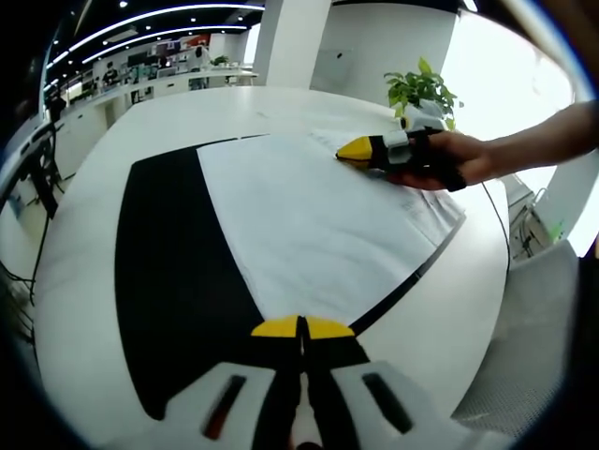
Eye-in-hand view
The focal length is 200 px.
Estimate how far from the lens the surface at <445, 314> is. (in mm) 140 mm.
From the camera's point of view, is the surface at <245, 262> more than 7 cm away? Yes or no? Yes.
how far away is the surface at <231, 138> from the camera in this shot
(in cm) 29.7 cm.
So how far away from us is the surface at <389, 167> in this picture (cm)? 24.1 cm.
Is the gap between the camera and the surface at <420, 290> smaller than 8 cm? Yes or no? No.
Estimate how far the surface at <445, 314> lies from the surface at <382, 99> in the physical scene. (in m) 2.898 m.
